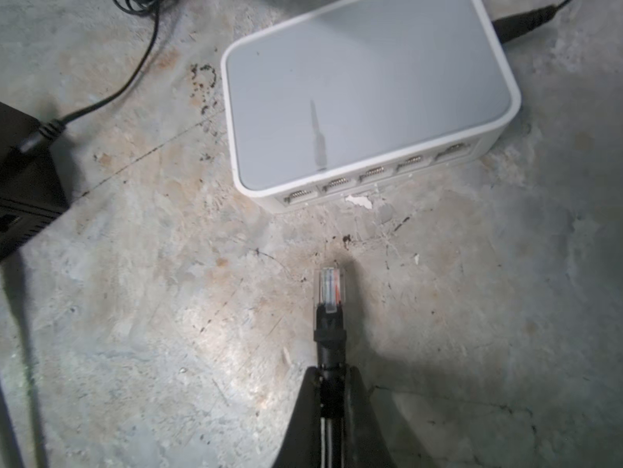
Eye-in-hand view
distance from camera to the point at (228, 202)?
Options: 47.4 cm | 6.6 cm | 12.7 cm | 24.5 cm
12.7 cm

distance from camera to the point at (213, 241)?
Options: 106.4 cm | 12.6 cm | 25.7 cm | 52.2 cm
12.6 cm

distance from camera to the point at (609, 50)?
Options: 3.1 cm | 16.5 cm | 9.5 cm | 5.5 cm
9.5 cm

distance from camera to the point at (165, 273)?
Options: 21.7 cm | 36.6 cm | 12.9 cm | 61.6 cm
12.9 cm

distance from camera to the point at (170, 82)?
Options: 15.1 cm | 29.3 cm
15.1 cm

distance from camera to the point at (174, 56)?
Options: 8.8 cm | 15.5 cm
15.5 cm

